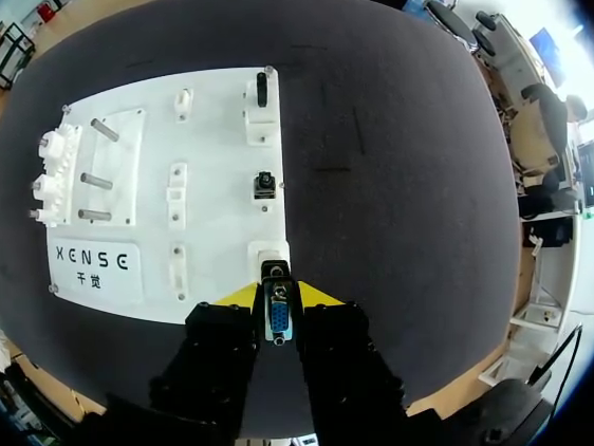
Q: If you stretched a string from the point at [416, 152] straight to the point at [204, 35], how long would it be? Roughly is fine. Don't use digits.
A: Thirty centimetres
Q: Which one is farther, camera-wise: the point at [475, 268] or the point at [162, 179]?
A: The point at [475, 268]
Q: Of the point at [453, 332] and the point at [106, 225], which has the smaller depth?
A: The point at [106, 225]
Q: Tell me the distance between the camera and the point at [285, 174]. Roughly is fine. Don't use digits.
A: Twenty centimetres
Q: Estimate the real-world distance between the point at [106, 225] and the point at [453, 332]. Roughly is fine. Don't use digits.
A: Forty-five centimetres
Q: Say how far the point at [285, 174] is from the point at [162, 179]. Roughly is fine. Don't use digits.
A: Eleven centimetres
